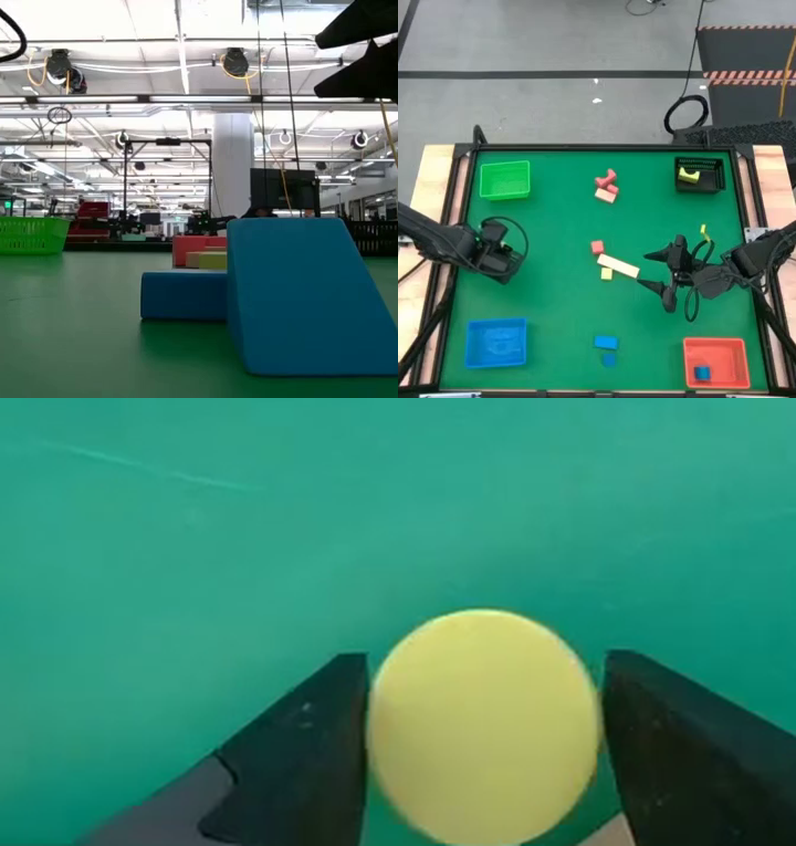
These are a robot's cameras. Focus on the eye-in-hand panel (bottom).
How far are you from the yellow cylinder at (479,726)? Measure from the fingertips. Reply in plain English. The distance separating the yellow cylinder at (479,726) from the fingertips is 0.6 cm.
